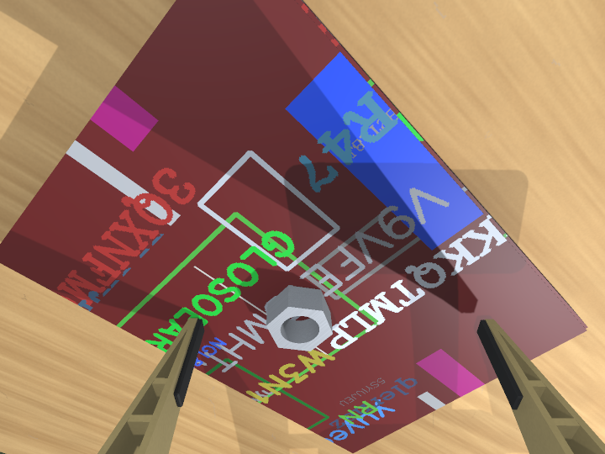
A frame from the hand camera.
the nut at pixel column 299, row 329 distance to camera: 5.5 inches
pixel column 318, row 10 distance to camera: 3.9 inches
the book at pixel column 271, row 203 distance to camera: 4.6 inches
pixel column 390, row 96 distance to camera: 4.4 inches
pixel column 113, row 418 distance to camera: 7.6 inches
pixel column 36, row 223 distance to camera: 4.6 inches
